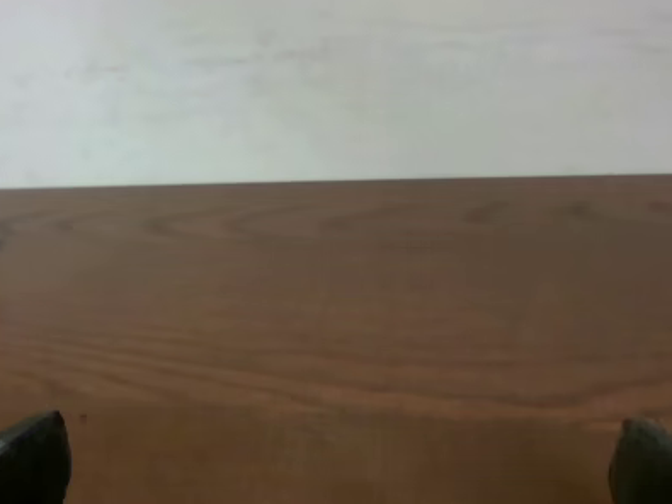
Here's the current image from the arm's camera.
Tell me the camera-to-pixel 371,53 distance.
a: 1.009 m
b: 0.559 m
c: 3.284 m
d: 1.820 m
b
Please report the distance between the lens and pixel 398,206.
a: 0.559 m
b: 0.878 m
a
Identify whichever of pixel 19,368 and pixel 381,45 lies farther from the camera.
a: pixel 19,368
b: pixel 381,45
b
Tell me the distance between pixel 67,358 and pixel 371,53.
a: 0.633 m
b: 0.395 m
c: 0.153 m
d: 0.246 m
b
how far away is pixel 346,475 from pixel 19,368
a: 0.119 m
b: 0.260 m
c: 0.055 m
b
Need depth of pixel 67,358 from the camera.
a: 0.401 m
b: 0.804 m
a
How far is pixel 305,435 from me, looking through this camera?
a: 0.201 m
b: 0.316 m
b
